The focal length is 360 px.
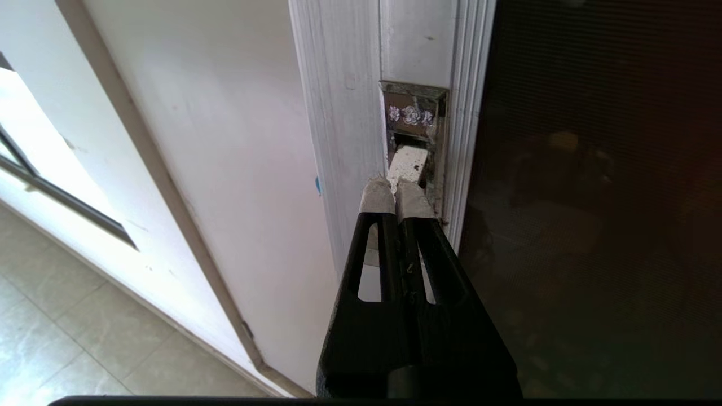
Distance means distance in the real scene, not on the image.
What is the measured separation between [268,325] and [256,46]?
2.836ft

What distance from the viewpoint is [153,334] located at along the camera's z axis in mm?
1745

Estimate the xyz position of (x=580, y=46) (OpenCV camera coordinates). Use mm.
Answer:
(166, -119, 275)

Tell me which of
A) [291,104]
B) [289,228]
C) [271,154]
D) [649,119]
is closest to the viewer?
[649,119]

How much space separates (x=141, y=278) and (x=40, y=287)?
3.236 ft

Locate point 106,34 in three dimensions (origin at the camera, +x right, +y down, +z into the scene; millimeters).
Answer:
(-431, -286, 615)

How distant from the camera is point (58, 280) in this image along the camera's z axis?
2045 mm

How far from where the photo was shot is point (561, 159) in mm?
331

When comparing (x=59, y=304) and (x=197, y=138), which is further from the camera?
(x=59, y=304)

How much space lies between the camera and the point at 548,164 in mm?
337

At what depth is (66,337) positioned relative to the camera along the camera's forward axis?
1769 mm

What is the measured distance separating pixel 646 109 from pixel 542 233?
149 mm

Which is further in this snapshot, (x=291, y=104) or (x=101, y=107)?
(x=101, y=107)

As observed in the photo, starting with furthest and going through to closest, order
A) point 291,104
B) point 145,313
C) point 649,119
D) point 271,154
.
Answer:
1. point 145,313
2. point 271,154
3. point 291,104
4. point 649,119

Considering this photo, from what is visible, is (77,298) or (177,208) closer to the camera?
(177,208)

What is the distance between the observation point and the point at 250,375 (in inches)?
58.19

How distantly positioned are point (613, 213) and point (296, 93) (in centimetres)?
36.1

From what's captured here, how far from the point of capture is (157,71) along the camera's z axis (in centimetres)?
59.2

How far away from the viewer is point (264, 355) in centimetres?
132.3

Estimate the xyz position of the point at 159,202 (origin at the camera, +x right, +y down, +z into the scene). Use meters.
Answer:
(-0.478, -0.004, 0.864)

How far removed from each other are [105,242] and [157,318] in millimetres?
488

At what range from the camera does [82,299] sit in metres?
1.94

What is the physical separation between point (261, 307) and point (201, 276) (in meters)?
0.20
